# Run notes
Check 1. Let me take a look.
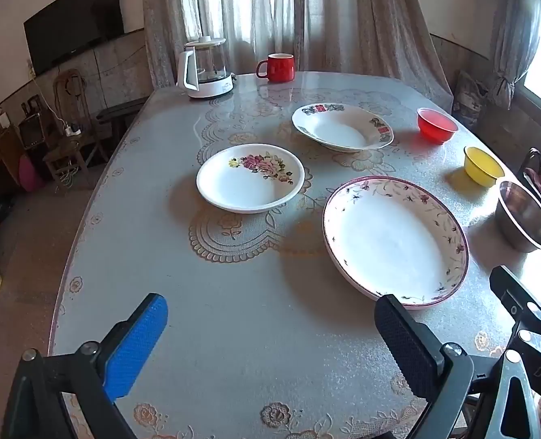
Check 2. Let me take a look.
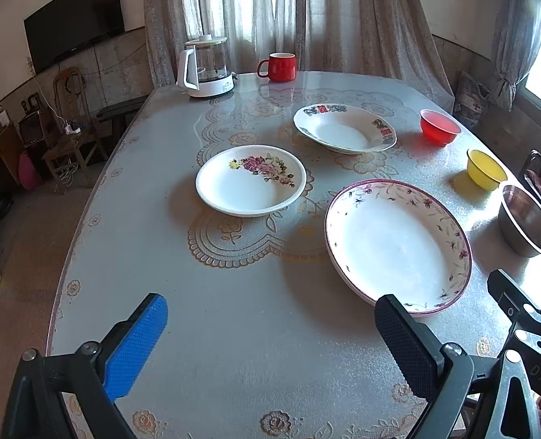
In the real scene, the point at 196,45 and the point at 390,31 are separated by 1590 mm, point to point.
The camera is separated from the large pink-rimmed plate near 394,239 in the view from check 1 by 294 mm.
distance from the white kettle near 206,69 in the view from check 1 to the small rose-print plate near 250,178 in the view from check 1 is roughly 415 mm
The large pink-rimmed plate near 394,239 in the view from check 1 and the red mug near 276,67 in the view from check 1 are 625 mm apart.
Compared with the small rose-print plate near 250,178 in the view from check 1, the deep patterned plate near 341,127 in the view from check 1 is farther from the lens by 112 mm.
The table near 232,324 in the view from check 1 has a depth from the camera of 232 mm.
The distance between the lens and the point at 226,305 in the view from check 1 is 246 mm.
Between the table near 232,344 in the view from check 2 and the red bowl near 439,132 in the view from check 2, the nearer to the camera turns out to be the table.
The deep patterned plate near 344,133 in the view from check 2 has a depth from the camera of 467 mm.
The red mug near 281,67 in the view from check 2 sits 649 mm from the camera.
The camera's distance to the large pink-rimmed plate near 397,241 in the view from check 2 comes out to 289 mm.
